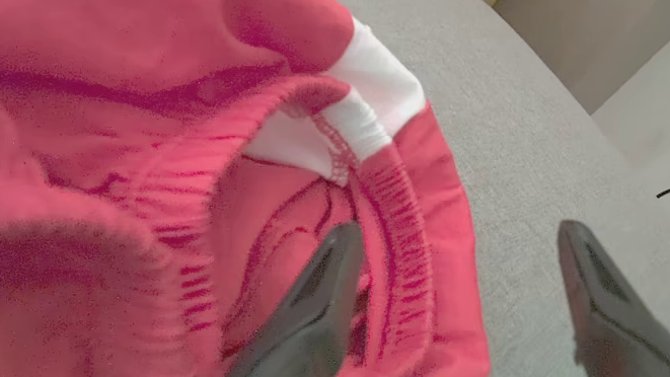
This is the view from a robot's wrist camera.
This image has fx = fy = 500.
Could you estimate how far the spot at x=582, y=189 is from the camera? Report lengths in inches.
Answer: About 13.8in.
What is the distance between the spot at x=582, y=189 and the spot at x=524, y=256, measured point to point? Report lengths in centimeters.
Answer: About 12.9cm.
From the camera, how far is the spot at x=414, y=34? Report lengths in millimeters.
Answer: About 368mm.
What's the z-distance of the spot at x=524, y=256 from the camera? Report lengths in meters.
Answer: About 0.259m.
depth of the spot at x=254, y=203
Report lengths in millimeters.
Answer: About 155mm.
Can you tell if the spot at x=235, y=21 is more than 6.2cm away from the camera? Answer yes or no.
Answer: Yes.
